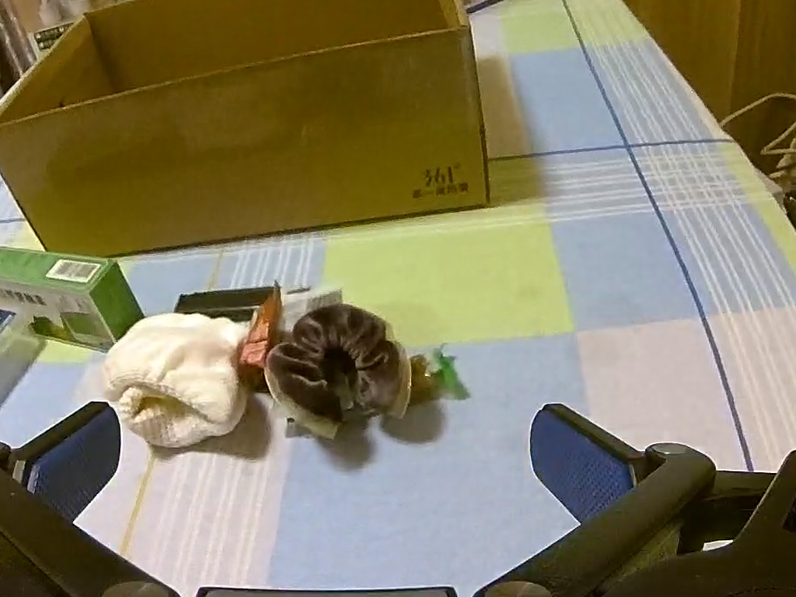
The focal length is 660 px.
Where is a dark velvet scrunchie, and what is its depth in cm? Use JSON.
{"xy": [339, 367], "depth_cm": 29.5}
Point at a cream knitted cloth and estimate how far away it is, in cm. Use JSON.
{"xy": [174, 387], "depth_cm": 30.4}
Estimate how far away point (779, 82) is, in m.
0.847
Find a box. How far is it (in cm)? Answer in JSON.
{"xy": [310, 92], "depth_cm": 37.7}
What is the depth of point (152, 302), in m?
0.428
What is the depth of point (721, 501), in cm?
7.4
